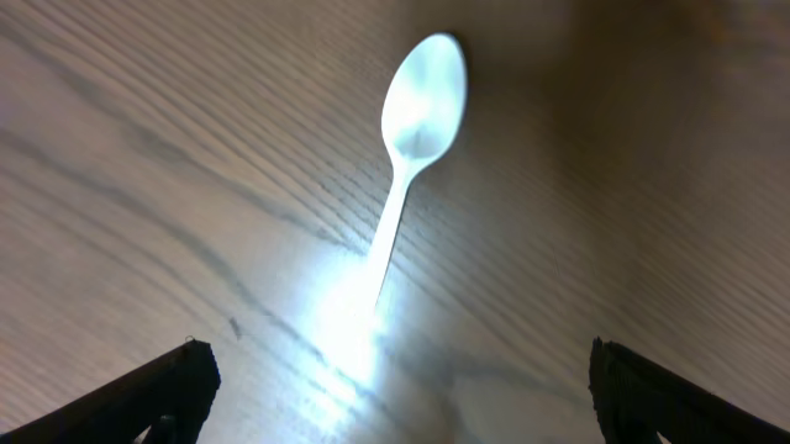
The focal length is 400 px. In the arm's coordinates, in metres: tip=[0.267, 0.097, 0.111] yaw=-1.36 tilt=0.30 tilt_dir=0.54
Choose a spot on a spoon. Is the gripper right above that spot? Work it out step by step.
Spoon: pixel (426, 94)
Where the gripper would land: (419, 247)
Error right in the image ~ 0.002 m
Error up in the image ~ 0.078 m
Image right, in the arm's axes = (cos(yaw), sin(yaw)) = (cos(-1.36), sin(-1.36)) = (0.209, -0.978)
Image up, in the arm's axes = (-sin(yaw), cos(yaw)) = (0.978, 0.209)
Move = error right * image right + error up * image up = 0.002 * (0.209, -0.978) + 0.078 * (0.978, 0.209) = (0.077, 0.014) m
Goal = tip + move = (0.267, 0.097) + (0.077, 0.014) = (0.344, 0.111) m
Length of the move = sqrt(0.077**2 + 0.014**2) = 0.078 m
Lined up (within 0.02 m)? 0.078 >= 0.02, so no
